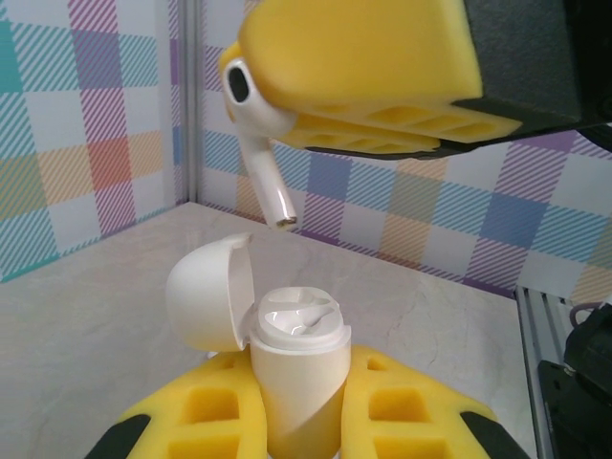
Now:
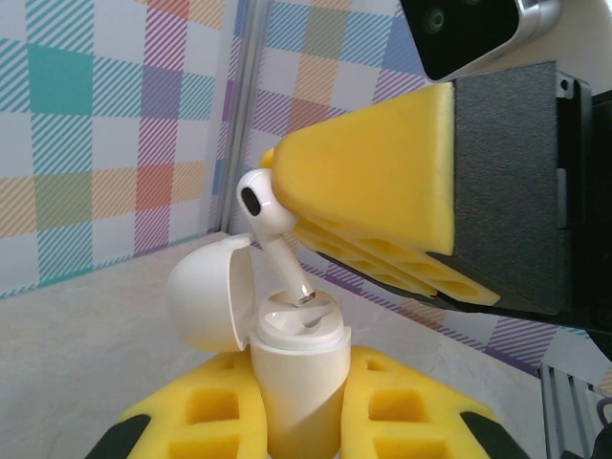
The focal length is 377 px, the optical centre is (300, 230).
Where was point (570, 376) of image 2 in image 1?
[543, 293]
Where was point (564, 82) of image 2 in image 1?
out of view
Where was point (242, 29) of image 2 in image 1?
out of view
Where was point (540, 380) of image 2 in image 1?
[516, 301]
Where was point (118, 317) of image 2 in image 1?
[92, 300]
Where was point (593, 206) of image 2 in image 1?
moved
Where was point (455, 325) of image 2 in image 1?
[434, 260]
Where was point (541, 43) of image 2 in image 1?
out of view
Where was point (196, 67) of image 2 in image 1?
[132, 27]
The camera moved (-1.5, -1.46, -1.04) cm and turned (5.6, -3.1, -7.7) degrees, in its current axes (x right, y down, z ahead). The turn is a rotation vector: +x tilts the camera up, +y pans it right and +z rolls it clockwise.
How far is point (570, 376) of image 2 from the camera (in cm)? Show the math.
In image 1: (543, 293)
Lens distortion: small
Without the rotation = (543, 293) rotated by (-5.6, 3.1, 7.7) degrees = (566, 371)
Disparity in y = 371 - 376 = -5 px, too small to triangulate
Depth by eye ≈ 64.7 cm
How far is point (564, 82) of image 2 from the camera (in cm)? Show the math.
In image 1: out of view, so can't triangulate
Depth by eye ≈ 9.2 cm
